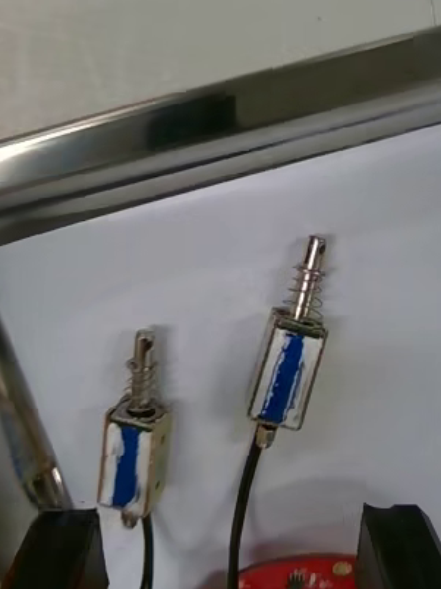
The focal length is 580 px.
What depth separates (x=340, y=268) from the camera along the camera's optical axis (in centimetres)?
16.7

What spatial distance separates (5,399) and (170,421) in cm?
4.7

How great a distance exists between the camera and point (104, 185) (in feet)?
0.474

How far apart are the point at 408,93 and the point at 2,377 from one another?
0.132 m

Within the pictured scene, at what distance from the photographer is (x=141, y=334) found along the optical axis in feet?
0.522

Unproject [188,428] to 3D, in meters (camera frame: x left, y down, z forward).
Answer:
(0.010, 0.040, 0.177)

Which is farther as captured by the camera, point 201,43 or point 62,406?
point 62,406

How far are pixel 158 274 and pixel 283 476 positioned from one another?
0.247 ft

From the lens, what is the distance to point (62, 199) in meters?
0.150

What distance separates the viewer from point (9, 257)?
0.523ft

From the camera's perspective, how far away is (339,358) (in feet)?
0.570

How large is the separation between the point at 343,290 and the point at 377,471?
6.1cm

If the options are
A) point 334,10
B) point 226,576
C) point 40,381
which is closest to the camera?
point 334,10

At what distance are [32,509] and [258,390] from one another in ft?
0.245

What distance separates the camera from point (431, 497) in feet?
0.620

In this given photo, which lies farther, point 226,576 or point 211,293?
point 226,576

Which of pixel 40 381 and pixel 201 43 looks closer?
pixel 201 43

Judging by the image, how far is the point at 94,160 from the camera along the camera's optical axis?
127 mm

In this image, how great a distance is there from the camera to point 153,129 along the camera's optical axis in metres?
0.125

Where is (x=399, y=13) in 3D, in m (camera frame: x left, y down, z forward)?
(-0.049, -0.076, 0.150)

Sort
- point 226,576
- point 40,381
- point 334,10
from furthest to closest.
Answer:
point 226,576, point 40,381, point 334,10

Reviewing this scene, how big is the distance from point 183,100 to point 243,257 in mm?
53

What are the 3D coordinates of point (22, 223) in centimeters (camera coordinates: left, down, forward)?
(5.3, -1.9, 15.6)
